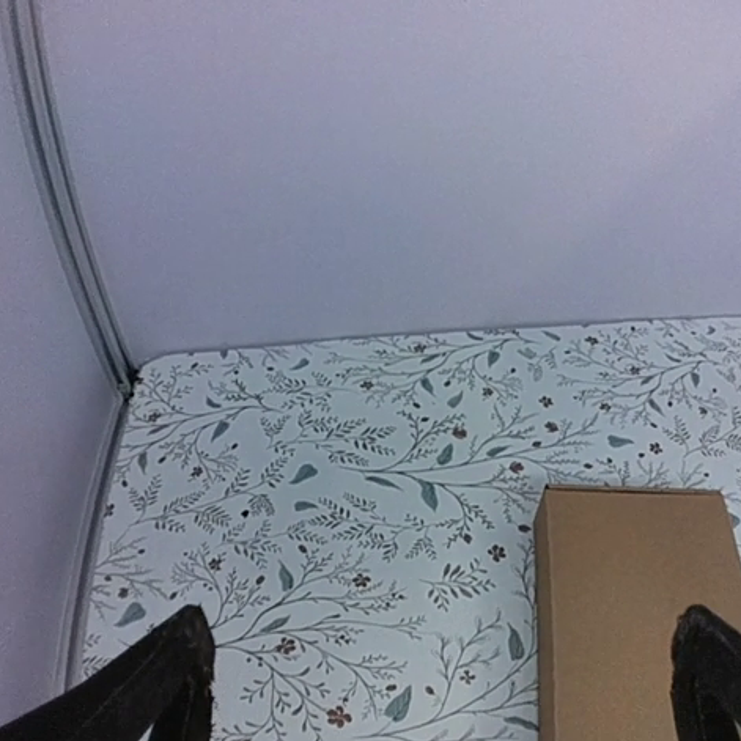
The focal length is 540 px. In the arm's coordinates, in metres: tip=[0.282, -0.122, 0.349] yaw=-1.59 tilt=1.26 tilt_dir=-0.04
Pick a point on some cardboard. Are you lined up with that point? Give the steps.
Cardboard: at (626, 557)
Spot straight below the gripper: below the image
Gap right in the image ~ 0.176 m
Gap up in the image ~ 0.167 m
Image right, in the arm's axes = (cos(yaw), sin(yaw)) = (cos(-1.59), sin(-1.59)) = (-0.019, -1.000)
Image up, in the arm's axes = (-sin(yaw), cos(yaw)) = (1.000, -0.019)
Move = gap right * image right + gap up * image up = 0.176 * (-0.019, -1.000) + 0.167 * (1.000, -0.019) = (0.164, -0.179) m
Goal = tip + move = (0.282, -0.122) + (0.164, -0.179) = (0.446, -0.301) m
Length of the move = sqrt(0.164**2 + (-0.179)**2) = 0.243 m
Lined up (within 0.02 m)? 0.243 >= 0.02, so no
